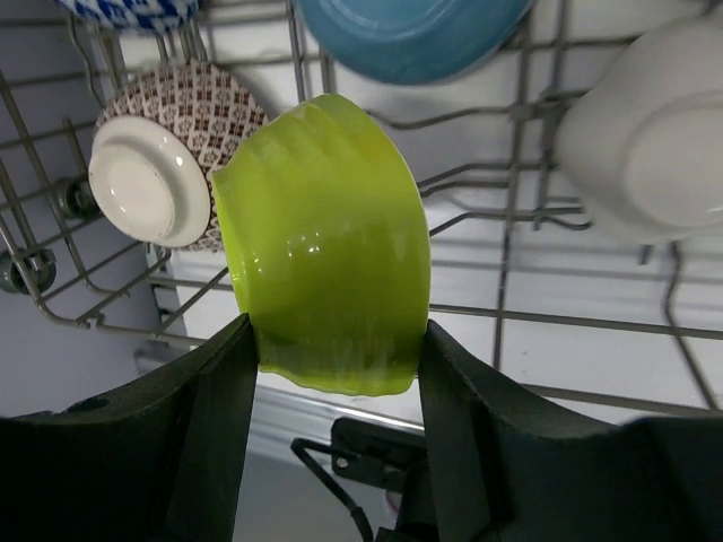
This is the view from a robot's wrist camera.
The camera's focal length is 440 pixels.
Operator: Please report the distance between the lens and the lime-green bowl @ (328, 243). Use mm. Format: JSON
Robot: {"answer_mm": 121}
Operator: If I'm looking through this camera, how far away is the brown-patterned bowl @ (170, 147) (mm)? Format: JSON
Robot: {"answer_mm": 219}
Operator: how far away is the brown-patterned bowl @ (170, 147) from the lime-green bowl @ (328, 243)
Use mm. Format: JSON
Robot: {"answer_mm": 141}
